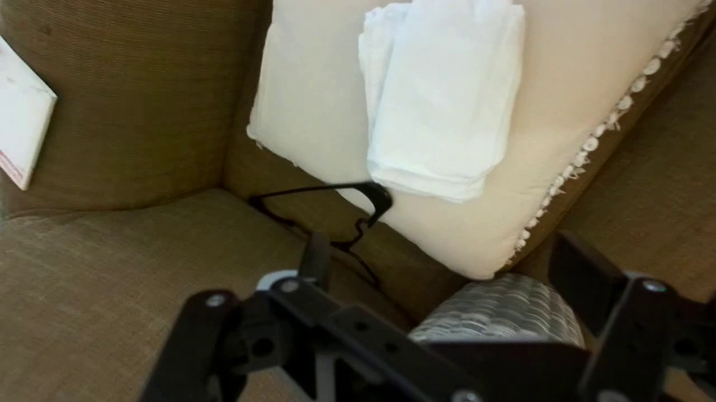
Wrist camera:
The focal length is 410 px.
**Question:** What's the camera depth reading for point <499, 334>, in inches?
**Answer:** 16.6 inches

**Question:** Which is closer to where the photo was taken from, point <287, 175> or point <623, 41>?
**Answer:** point <623, 41>

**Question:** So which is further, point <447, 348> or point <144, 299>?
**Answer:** point <144, 299>

